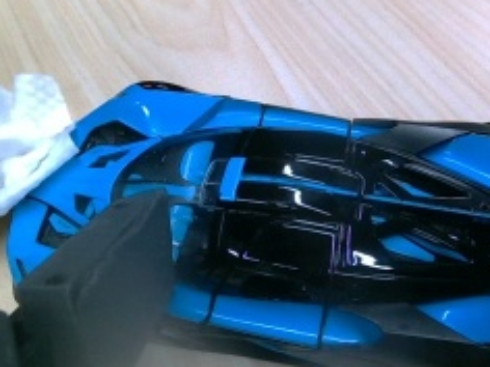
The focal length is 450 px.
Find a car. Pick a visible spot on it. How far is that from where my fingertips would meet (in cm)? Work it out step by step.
Where the fingertips would meet: pixel (344, 214), depth ≈ 11.2 cm
Car: pixel (349, 224), depth ≈ 9.7 cm
Ahead = object depth - fingertip depth = 9.7 - 11.2 = -1.5 cm
Right of the fingertips ≈ 0.0 cm
Down from the fingertips ≈ 0.1 cm
Distance = √(ahead² + right² + down²) = √((-1.5)² + 0.0² + 0.1²) = 1.5 cm
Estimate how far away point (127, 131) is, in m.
0.123
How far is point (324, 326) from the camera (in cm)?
9.5
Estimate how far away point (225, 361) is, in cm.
11.4
